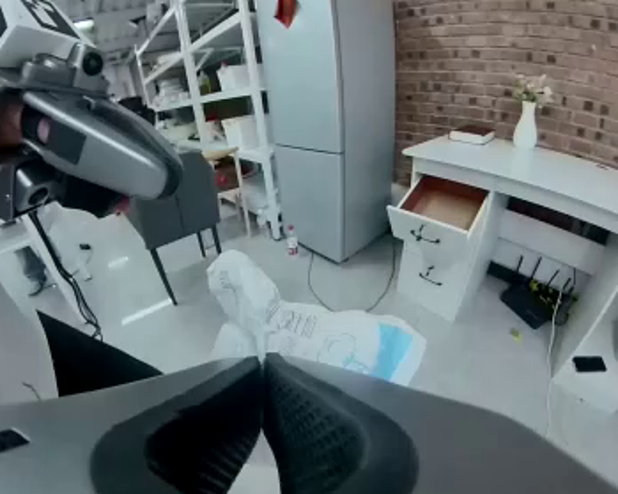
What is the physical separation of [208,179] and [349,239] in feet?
3.12

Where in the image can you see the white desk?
[576, 185]

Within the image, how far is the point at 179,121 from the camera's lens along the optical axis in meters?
3.18

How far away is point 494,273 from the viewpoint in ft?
5.26

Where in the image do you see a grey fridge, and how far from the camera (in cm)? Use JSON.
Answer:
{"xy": [337, 107], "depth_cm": 121.4}

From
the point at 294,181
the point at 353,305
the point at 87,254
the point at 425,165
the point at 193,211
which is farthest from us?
the point at 87,254

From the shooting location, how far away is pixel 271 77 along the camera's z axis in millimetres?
1403

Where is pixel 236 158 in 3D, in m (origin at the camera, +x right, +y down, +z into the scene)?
(-0.500, -0.622, 1.776)

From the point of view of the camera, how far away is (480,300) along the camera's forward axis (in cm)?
146.1

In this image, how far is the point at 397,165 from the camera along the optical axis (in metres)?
1.87

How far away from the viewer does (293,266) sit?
1796 mm

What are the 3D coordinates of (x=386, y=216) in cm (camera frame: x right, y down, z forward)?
(58.5, -21.8, 201.7)

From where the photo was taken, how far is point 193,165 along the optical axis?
3.644 feet

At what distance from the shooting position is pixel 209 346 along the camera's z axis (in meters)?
1.27

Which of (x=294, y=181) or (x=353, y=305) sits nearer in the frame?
(x=353, y=305)

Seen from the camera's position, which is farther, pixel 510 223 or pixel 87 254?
pixel 87 254

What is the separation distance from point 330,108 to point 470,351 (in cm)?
135.1

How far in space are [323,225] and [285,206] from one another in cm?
35.0

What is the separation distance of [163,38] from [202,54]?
1371 mm
